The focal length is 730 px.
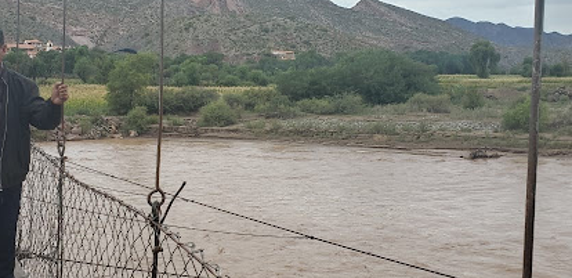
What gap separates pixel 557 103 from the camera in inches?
1182

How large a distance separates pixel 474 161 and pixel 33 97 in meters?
16.1

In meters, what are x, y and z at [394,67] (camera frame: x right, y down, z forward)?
(4.38, -2.92, 30.00)

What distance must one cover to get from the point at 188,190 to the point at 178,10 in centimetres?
5505

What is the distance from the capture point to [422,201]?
40.9ft

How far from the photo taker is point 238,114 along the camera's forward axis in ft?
82.9

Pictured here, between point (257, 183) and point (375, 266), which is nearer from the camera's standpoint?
point (375, 266)

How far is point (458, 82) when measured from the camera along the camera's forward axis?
121 ft

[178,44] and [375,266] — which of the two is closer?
[375,266]

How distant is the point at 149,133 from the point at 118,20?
34958 mm

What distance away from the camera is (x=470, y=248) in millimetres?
9091

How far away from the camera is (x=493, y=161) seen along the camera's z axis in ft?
58.0

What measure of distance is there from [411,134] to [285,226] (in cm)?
1180

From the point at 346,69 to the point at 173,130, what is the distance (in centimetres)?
945

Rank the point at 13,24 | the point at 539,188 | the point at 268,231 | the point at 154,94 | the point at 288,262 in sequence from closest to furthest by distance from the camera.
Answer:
the point at 288,262, the point at 268,231, the point at 539,188, the point at 154,94, the point at 13,24

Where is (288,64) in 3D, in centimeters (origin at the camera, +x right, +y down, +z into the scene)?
(12, -453, 4441)

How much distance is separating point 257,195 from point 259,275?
5234 mm

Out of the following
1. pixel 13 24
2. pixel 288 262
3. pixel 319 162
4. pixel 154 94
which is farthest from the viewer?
pixel 13 24

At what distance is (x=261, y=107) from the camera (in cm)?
2685

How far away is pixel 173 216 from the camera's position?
10.2 meters

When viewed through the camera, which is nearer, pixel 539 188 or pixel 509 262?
pixel 509 262

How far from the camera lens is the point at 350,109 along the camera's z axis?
1087 inches

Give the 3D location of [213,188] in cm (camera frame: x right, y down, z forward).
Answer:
(-132, 90, 1326)
